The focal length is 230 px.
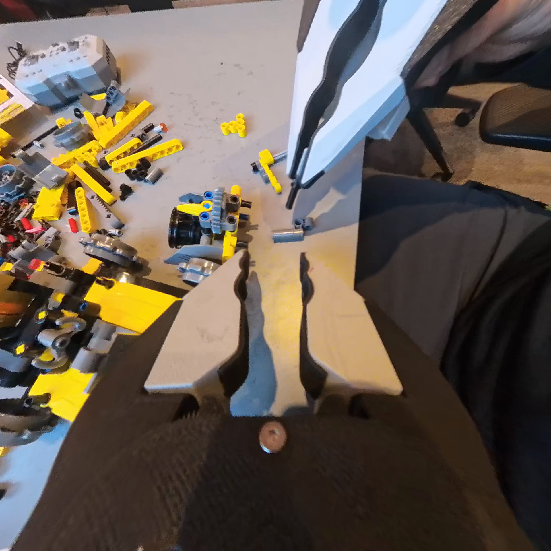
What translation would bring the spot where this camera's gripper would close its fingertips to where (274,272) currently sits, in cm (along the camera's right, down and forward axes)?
(0.0, 1.3, 2.1)

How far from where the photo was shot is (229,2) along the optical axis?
152.9cm

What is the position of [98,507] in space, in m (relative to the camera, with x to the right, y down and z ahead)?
(-0.031, 0.041, 0.041)

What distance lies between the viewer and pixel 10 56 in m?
0.354

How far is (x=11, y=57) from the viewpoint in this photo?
35.3 centimetres

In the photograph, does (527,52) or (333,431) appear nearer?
(333,431)

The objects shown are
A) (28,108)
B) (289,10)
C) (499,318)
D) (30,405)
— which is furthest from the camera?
(289,10)

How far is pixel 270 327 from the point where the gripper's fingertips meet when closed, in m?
0.051

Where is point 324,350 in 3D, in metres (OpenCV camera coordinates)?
(0.016, 0.024, 0.073)

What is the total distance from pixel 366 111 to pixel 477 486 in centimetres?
13.9

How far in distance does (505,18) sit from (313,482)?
8.25 inches

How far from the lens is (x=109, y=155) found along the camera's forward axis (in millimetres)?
231

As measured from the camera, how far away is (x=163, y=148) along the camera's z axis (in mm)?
226

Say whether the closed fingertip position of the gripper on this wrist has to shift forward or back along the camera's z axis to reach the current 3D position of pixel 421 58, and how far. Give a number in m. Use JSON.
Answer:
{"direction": "back", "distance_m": 0.055}

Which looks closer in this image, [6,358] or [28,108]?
[6,358]

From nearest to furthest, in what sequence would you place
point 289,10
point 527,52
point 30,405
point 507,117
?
point 30,405, point 527,52, point 507,117, point 289,10

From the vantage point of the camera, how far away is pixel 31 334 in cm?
10.8

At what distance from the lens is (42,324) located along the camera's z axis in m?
0.108

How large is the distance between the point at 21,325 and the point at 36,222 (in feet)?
0.382

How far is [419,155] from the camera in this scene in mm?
997

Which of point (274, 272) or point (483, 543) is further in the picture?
point (274, 272)

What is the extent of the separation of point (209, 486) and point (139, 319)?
0.109 meters

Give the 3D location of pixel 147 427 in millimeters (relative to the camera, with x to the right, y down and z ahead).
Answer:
(-30, 36, 55)

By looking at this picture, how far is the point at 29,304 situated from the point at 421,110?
3.812 ft

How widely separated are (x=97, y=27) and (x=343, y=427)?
58.1cm

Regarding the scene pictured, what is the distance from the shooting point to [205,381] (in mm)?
65

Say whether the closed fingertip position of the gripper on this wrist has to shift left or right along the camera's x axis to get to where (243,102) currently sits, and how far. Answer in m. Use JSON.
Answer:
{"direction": "left", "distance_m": 0.034}
